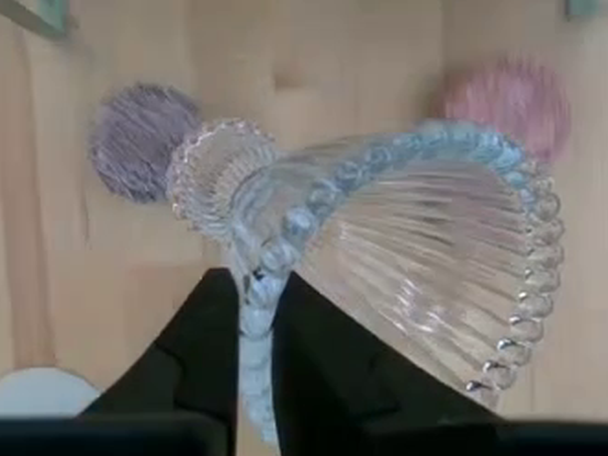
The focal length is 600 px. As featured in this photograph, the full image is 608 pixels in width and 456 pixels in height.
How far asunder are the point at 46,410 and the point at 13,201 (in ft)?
0.415

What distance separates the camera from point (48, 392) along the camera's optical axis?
0.339m

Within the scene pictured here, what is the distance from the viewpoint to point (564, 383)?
37.5cm

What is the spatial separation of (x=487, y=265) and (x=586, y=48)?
26.1cm

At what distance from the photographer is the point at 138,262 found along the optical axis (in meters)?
0.338

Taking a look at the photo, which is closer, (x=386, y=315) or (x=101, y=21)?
(x=386, y=315)

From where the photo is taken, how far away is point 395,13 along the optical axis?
1.109ft

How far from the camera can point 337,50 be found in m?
0.337

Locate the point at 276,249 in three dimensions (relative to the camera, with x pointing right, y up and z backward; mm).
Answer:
(-5, -3, -94)

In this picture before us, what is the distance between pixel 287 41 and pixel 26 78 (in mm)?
151

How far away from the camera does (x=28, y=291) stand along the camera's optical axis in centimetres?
33.3

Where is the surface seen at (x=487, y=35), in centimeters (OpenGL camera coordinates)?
(9.9, 10.6, -34.6)

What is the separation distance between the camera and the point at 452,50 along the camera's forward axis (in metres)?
0.344

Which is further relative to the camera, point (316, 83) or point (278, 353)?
point (316, 83)

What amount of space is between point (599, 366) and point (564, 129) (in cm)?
14.5

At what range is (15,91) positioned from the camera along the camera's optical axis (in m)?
0.318

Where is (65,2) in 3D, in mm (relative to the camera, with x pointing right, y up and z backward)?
(-135, 128, -315)

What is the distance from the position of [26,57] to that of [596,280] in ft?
1.140

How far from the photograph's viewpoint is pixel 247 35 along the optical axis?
330 millimetres

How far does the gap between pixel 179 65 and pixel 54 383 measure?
202 mm

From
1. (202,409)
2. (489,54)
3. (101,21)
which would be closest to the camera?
(202,409)

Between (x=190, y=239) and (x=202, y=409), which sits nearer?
(x=202, y=409)

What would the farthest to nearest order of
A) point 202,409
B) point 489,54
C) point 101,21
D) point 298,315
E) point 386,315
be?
1. point 489,54
2. point 101,21
3. point 386,315
4. point 298,315
5. point 202,409
